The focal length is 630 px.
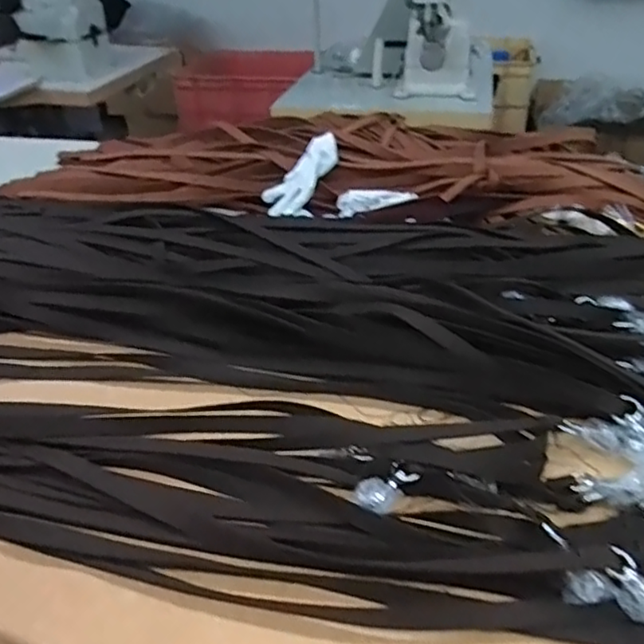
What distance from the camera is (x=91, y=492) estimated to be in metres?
0.508

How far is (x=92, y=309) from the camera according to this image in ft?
2.233

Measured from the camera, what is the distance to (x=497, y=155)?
85.4 cm

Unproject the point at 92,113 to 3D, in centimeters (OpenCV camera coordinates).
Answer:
(-73.9, -67.0, 202.6)

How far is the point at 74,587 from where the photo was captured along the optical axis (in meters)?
0.433

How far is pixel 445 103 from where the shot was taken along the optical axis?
4.881ft

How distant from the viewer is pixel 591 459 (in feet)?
1.697

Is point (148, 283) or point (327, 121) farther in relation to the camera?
point (327, 121)

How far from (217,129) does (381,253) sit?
1.566ft

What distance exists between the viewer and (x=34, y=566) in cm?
44.8

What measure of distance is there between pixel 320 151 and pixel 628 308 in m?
0.489

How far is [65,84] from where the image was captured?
1.679 metres

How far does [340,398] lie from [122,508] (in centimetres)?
21.2

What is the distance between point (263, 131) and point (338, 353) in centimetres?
58.6

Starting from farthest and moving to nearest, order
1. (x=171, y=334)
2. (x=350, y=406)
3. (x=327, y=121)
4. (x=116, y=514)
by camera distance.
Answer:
1. (x=327, y=121)
2. (x=171, y=334)
3. (x=350, y=406)
4. (x=116, y=514)

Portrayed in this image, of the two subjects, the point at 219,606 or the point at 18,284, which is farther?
the point at 18,284

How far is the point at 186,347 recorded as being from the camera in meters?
0.638

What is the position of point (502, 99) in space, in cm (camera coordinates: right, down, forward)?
(74.7, -92.1, 260.8)

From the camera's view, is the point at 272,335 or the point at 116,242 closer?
the point at 272,335

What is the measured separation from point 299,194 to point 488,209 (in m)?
0.263

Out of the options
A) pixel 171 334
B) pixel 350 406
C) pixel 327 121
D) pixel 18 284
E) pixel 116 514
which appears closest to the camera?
pixel 116 514

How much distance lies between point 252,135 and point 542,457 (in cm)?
78.0

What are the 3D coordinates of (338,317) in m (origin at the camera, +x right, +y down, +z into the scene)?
(0.016, -0.004, 0.628)
